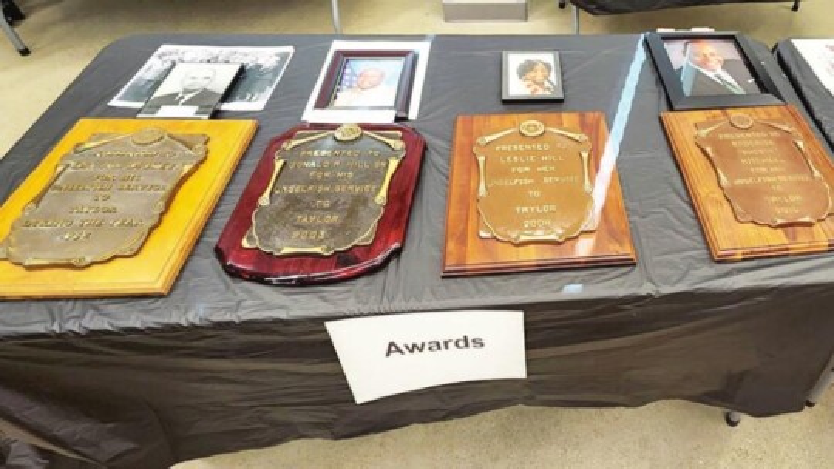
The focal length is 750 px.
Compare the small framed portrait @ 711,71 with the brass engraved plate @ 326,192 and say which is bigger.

brass engraved plate

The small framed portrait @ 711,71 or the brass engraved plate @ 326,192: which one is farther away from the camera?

small framed portrait

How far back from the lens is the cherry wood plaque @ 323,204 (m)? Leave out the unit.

1.23

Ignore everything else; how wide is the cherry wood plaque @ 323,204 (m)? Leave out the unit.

0.26

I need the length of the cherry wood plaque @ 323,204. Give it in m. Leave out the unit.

0.39

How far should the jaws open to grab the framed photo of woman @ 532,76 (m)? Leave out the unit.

0.11

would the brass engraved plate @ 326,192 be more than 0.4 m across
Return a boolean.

false

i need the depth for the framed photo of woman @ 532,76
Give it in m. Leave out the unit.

1.49

